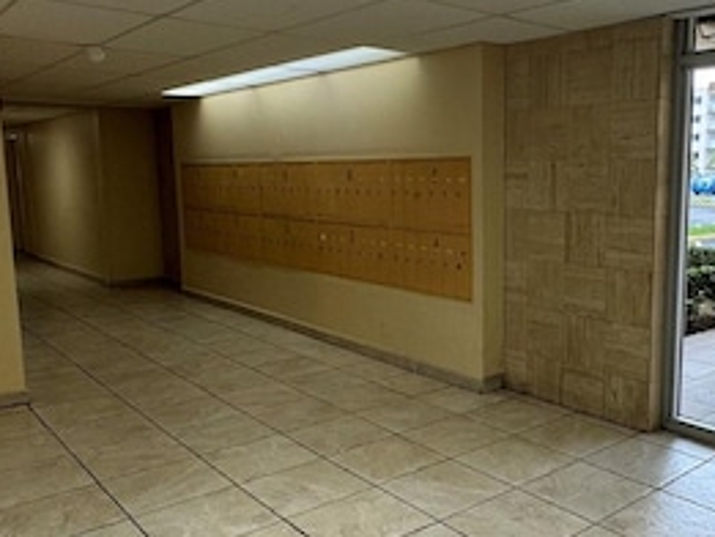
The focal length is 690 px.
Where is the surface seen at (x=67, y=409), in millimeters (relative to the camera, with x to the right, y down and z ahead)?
(-1834, 938, 5072)

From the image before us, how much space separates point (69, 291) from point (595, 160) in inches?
301

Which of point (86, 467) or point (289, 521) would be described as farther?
point (86, 467)

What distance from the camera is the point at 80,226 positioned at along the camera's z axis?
10780 millimetres

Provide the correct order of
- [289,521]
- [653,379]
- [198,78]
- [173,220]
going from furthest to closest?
[173,220] > [198,78] > [653,379] > [289,521]

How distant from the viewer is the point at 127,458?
410 centimetres

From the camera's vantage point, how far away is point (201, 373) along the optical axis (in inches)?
227

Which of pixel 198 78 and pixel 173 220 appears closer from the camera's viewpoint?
pixel 198 78

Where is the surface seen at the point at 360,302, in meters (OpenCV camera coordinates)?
(0.09, 0.29, 6.07)

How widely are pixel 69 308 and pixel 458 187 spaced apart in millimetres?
5542

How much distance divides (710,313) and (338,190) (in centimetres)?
392

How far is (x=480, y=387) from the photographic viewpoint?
486 centimetres

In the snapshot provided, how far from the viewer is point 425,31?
166 inches

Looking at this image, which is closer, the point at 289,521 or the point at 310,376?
the point at 289,521

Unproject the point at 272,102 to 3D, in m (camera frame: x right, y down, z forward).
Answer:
(-0.72, -1.59, 6.95)

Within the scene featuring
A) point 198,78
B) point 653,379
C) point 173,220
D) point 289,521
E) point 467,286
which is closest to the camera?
point 289,521

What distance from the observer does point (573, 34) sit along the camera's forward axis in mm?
4110

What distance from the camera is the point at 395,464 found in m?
3.73

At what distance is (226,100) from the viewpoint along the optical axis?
779 centimetres

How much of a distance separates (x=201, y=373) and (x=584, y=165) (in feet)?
11.1

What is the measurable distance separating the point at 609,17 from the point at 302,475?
299 cm

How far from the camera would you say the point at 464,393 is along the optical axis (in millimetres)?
4881

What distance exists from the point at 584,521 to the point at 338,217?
12.4 ft
